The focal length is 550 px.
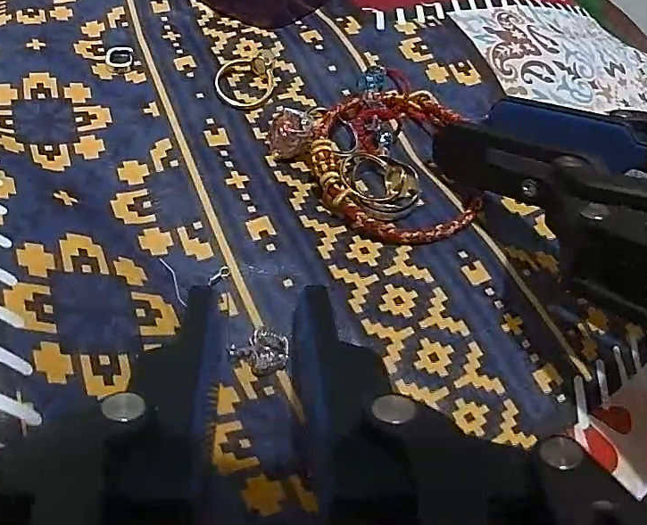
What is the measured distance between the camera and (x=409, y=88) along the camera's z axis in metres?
0.19

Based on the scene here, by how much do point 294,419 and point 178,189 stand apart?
2.85 inches

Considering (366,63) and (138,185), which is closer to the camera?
(138,185)

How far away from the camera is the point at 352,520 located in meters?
0.07

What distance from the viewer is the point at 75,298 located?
11.1cm

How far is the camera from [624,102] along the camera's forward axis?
216 millimetres

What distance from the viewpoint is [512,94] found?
0.20 metres

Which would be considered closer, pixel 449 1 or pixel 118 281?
pixel 118 281

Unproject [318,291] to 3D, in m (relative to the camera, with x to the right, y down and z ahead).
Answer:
(-0.001, 0.006, 0.123)

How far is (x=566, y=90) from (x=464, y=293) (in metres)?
0.12

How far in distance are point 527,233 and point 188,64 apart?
0.13 metres

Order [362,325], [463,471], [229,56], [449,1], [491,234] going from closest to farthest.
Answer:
1. [463,471]
2. [362,325]
3. [491,234]
4. [229,56]
5. [449,1]

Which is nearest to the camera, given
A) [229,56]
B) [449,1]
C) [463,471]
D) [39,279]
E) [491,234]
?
[463,471]

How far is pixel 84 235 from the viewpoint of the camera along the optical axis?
0.407ft

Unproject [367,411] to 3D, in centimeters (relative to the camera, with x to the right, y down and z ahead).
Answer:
(0.7, 2.4, 8.5)

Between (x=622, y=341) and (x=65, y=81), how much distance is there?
0.19 metres

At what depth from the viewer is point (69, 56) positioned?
0.16 m

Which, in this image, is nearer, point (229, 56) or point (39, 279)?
point (39, 279)

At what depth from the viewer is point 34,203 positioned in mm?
119

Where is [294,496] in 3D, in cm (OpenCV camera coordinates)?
(-0.5, 4.9, 10.8)

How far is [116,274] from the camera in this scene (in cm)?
12.3

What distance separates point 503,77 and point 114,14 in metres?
0.15

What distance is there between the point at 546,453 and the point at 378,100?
0.455 ft
